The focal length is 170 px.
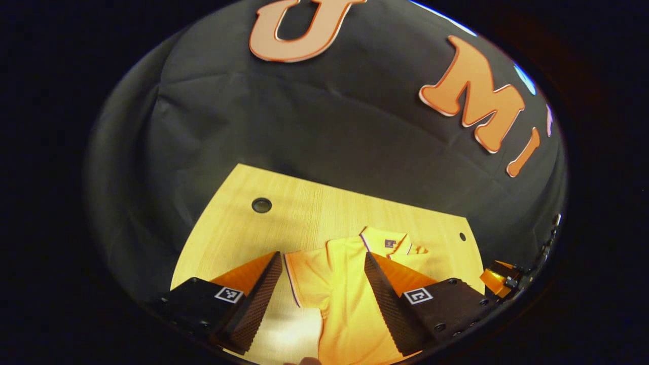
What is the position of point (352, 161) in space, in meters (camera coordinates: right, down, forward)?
(0.074, -0.079, 0.457)

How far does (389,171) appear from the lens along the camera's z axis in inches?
18.38

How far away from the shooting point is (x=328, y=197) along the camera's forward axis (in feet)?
1.669

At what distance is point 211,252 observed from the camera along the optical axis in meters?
0.278

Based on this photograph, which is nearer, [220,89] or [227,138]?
[220,89]

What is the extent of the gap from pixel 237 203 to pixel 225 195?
52mm

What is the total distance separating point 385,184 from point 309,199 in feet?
0.827

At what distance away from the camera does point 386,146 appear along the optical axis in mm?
402

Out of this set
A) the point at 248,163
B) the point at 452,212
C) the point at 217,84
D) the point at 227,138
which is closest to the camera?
the point at 217,84

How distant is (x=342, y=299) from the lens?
27.7 centimetres

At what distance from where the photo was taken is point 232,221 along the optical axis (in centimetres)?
35.7

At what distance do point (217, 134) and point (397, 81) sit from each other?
0.518 metres

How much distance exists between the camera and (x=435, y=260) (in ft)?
1.311

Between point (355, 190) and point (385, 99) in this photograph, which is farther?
point (355, 190)

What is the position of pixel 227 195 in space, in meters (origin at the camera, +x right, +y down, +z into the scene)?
(-0.288, 0.032, 0.410)

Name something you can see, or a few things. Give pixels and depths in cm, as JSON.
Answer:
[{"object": "spread sleeve", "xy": [304, 276], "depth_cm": 30.5}, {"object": "shirt", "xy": [350, 294], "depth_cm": 29.0}]

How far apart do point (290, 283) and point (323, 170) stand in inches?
14.50

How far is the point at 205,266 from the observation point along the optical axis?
9.61 inches
